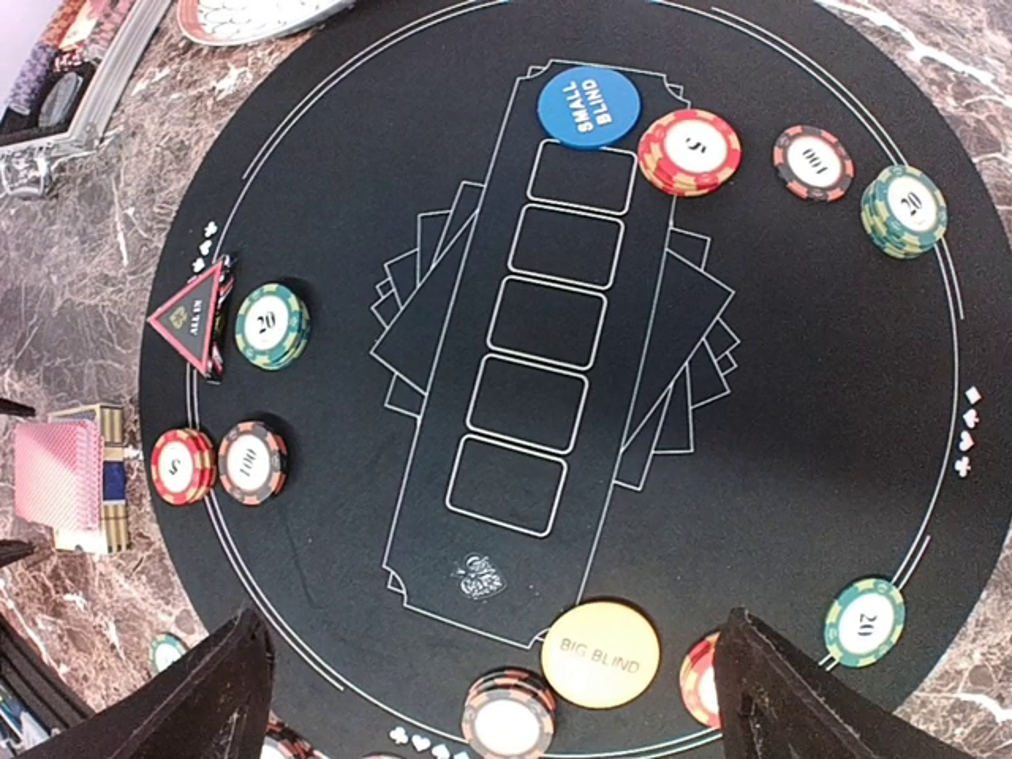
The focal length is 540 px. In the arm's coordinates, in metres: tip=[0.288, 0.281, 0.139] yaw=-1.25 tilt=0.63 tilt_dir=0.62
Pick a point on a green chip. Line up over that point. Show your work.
Green chip: at (865, 617)
Spot straight below the gripper: (557, 551)
Gap right in the image ~ 0.136 m
Gap up in the image ~ -0.036 m
Image right, in the arm's axes = (cos(yaw), sin(yaw)) = (cos(-1.25), sin(-1.25)) = (0.315, -0.949)
Image up, in the arm's axes = (-sin(yaw), cos(yaw)) = (0.949, 0.315)
Move = gap right * image right + gap up * image up = 0.136 * (0.315, -0.949) + (-0.036) * (0.949, 0.315) = (0.009, -0.140) m
Goal = tip + move = (0.288, 0.281) + (0.009, -0.140) = (0.297, 0.141) m
Distance to move = sqrt(0.009**2 + (-0.140)**2) = 0.140 m
Lined up already (within 0.02 m)? 0.140 >= 0.02, so no
